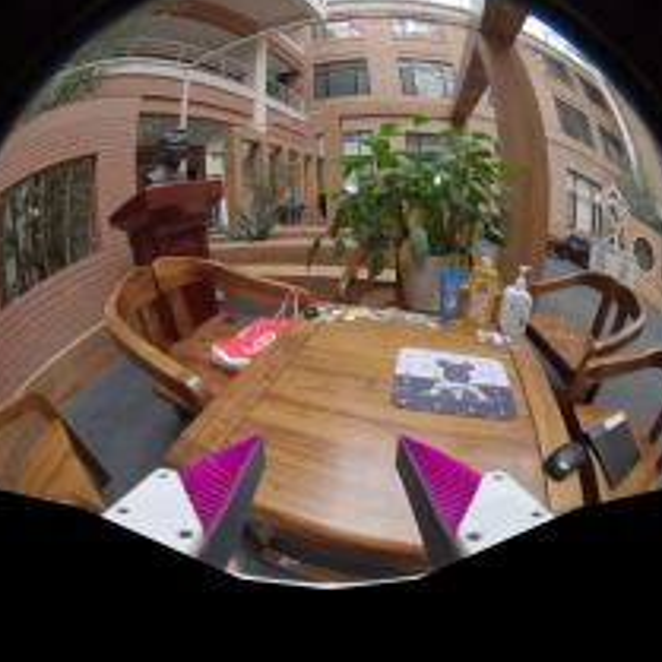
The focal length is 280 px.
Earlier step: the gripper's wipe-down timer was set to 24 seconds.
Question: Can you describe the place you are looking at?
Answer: I see a brick courtyard or atrium with several floors of windows and railings around it. In front of me is a piece of wooden furniture with small items on its top, surrounded by wooden chairs, with leafy greenery behind it.

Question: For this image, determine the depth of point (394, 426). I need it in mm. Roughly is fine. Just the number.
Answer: 430

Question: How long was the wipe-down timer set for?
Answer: It was set for 24 seconds.

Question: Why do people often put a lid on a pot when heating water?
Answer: A lid keeps heat in, so the water boils sooner.

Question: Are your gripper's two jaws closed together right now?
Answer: No, the two jaws are apart with a wide gap between them.

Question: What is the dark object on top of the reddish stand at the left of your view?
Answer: It is a dark bust of a person's head.

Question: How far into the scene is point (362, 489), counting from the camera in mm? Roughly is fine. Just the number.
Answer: 328

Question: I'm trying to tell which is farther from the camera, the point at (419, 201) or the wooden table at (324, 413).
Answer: point at (419, 201)

